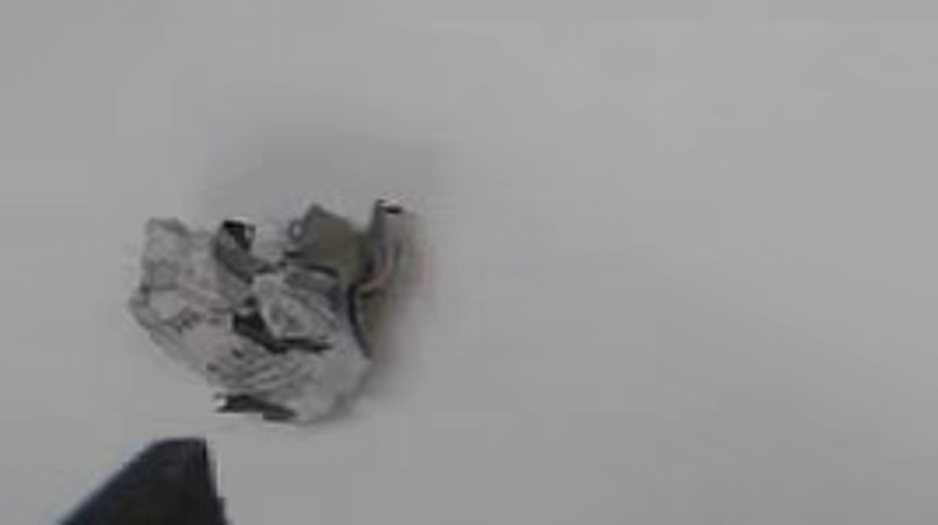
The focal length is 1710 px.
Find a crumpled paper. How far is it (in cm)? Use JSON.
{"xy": [274, 313], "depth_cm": 31.7}
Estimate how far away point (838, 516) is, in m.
0.329
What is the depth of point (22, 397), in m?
0.341
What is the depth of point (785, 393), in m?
0.334
